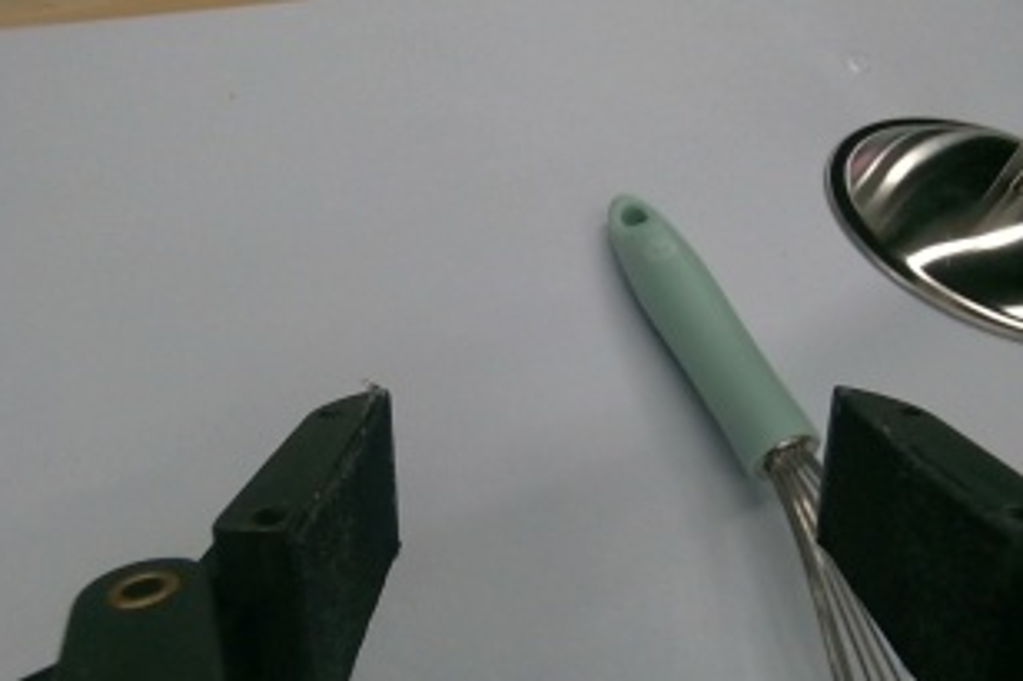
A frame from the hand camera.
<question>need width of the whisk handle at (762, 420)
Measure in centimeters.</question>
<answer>roughly 2.3 cm</answer>
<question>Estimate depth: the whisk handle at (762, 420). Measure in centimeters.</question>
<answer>roughly 20.1 cm</answer>
